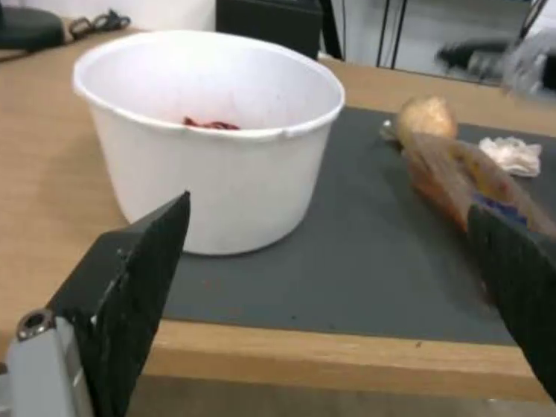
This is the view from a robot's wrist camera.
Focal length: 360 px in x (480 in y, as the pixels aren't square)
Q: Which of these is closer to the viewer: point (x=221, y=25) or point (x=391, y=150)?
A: point (x=391, y=150)
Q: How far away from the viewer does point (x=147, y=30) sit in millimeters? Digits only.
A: 824
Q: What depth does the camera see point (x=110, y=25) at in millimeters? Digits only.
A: 767
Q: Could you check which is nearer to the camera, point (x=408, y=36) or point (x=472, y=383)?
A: point (x=472, y=383)
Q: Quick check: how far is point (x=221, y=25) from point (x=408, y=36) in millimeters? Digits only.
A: 2670
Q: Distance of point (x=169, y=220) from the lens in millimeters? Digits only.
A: 116
